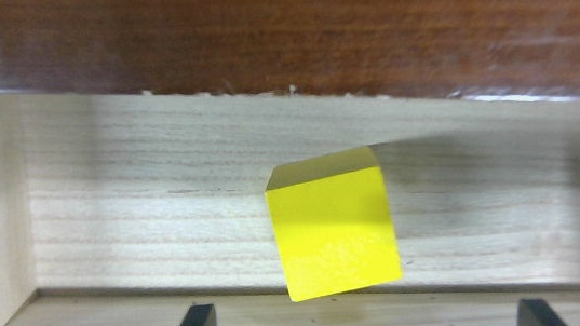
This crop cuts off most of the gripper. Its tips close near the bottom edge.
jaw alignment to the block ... 1 centimetre left, 2 centimetres up
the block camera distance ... 22 centimetres
